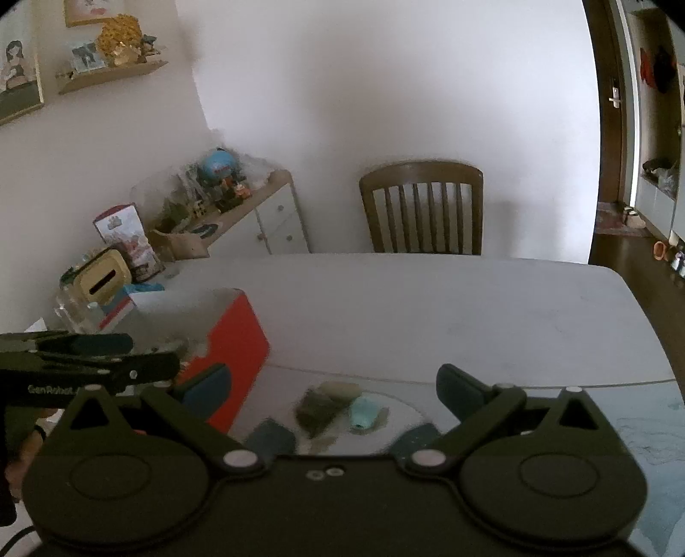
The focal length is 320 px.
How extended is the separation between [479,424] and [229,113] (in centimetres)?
146.5

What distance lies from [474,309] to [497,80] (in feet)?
3.009

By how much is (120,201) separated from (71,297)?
599 millimetres

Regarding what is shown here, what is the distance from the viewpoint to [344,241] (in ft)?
4.625

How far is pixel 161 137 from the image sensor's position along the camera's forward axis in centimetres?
101.5

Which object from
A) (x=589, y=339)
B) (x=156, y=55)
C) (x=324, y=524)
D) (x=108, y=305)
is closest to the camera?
(x=324, y=524)

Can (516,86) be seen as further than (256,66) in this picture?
No

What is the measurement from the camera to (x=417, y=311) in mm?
467

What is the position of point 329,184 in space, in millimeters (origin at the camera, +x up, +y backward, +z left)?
(444, -1273, 24)

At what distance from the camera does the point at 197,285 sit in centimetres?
69.7

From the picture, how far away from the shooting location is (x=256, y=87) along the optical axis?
1083mm

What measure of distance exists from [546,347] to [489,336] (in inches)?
3.27

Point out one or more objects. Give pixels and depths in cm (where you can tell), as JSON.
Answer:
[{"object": "sideboard", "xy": [257, 214], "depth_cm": 108.5}, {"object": "pale blue cloth", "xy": [642, 424]}, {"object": "round clear mat", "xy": [398, 405]}, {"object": "yellow tissue box", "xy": [103, 279], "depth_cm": 68.0}]

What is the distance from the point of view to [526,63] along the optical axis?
73.1 centimetres

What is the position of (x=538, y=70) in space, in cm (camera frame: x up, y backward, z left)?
(76.6, -72.9, -70.1)

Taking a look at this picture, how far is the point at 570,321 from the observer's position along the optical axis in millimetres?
365

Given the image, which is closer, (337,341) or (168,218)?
(337,341)

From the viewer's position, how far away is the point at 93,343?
0.196 meters
